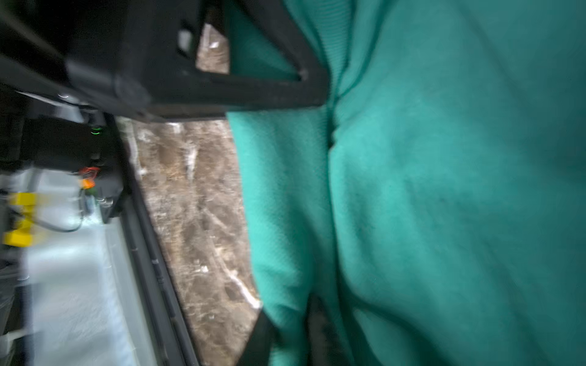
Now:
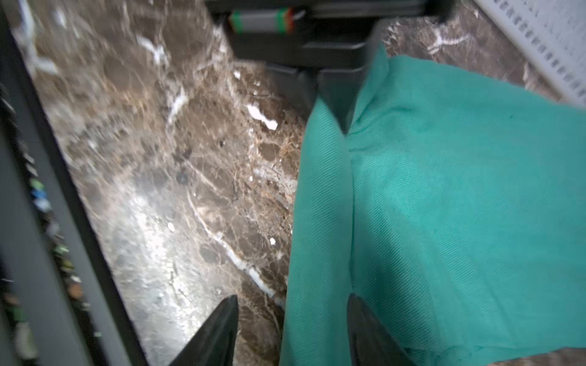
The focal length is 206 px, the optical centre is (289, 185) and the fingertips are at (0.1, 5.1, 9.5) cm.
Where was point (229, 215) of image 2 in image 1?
[238, 251]
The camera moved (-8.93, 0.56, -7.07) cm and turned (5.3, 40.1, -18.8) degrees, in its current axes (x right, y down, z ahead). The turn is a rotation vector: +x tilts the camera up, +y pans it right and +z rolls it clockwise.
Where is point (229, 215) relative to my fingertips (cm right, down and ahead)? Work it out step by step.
In image 1: (238, 251)
Lens distortion: small
Corrected for the turn = (238, 251) rotated by (-5.3, -40.1, 18.8) degrees = (-52, 259)
Parallax in x = -52 - 229 = -281 px
Pixels from centre = -52 - 289 = -341 px
Depth = (focal length * move right - pixels from centre * move ahead) / parallax = (206 * (-8.93) - (-341) * (-7.07)) / (-281) = (-1839.58 - 2410.87) / (-281) = -4250.45 / (-281) = 15.1 cm
Right of the camera: about -4.4 cm
Down from the camera: about 2.0 cm
Offset = (right, down, depth) - fingertips = (-4.4, 2.0, 15.1) - (0.1, 5.1, 9.5) = (-4.5, -3.1, 5.6) cm
Would the fingertips close on that exact spot? no
